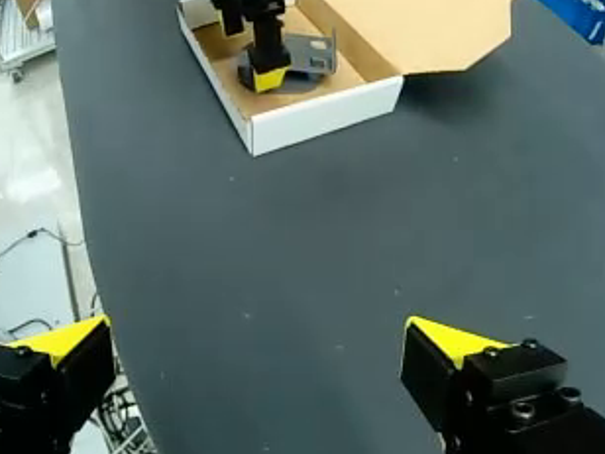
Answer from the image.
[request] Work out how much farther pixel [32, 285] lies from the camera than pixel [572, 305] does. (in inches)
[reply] About 23.8 inches.
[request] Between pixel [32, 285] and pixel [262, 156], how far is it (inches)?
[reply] About 34.9 inches.
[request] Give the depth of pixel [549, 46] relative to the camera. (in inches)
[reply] About 18.4 inches.
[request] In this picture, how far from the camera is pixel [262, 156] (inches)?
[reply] About 13.0 inches.
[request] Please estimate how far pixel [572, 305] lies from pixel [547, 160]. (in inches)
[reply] About 5.9 inches.
